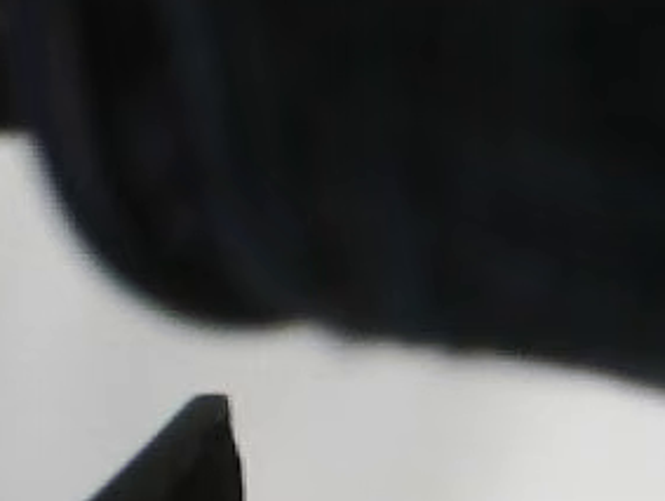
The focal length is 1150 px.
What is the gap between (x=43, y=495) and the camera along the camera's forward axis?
1.119 ft

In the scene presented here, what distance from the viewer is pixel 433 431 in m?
0.241

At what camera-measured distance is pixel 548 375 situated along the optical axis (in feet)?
0.725

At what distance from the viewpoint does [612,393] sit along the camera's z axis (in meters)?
0.211

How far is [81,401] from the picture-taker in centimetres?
33.1

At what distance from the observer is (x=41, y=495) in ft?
1.122

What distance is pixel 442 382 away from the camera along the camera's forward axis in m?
0.240

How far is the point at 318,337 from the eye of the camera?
266mm

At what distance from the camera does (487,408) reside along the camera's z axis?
9.10 inches
